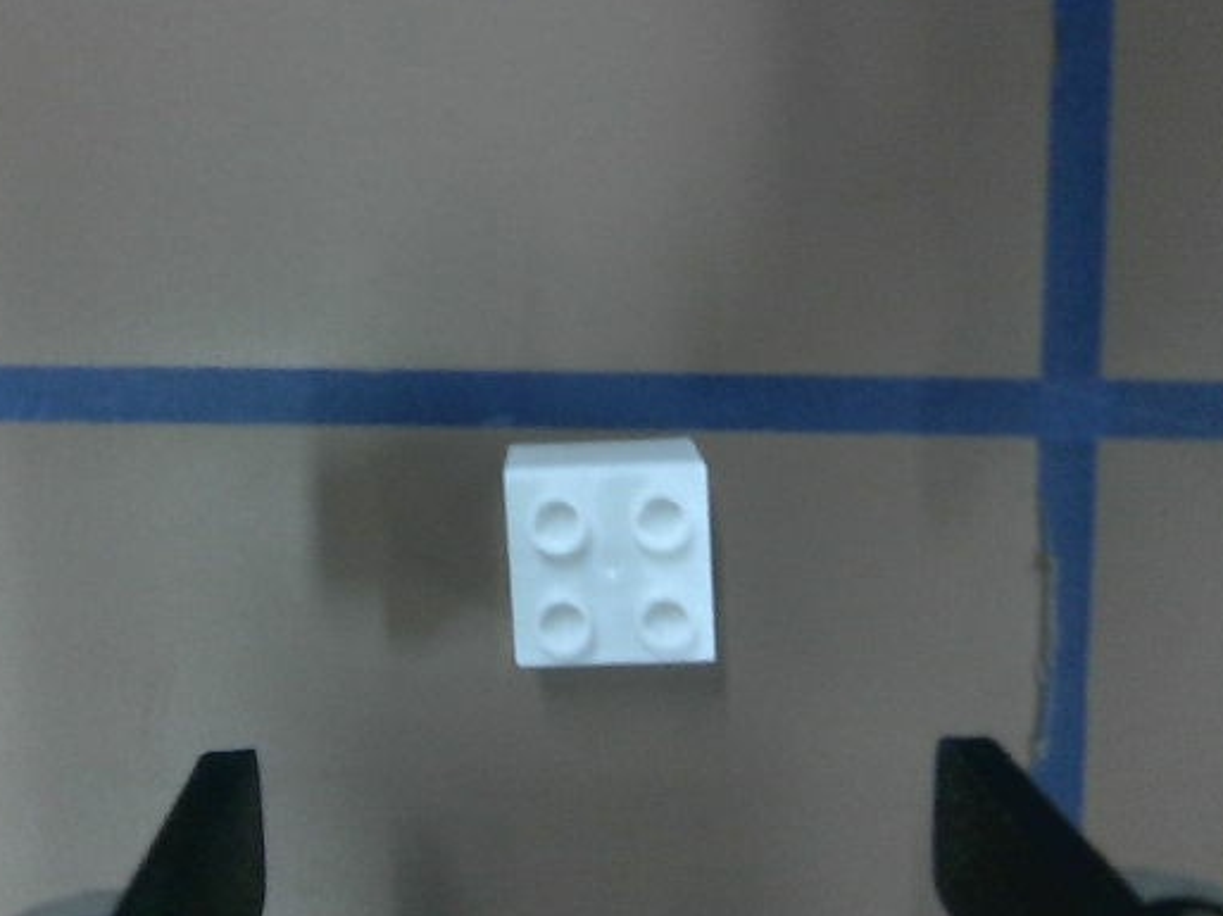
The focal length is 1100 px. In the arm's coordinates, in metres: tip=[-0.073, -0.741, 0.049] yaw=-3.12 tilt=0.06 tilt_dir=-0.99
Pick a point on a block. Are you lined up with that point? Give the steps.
Block: at (610, 586)
Going straight down, the gripper lands at: (580, 670)
Gap right in the image ≈ 0.003 m
Gap up in the image ≈ 0.022 m
Image right, in the arm's axes = (cos(yaw), sin(yaw)) = (cos(-3.12), sin(-3.12)) = (-1.000, -0.022)
Image up, in the arm's axes = (-sin(yaw), cos(yaw)) = (0.022, -1.000)
Move = gap right × image right + gap up × image up = 0.003 × (-1.000, -0.022) + 0.022 × (0.022, -1.000) = (-0.003, -0.022) m
Goal = tip + move = (-0.073, -0.741) + (-0.003, -0.022) = (-0.076, -0.763) m
Length of the move = √((-0.003)² + (-0.022)²) = 0.022 m
Lined up (within 0.02 m)? 0.022 ≥ 0.02, so no
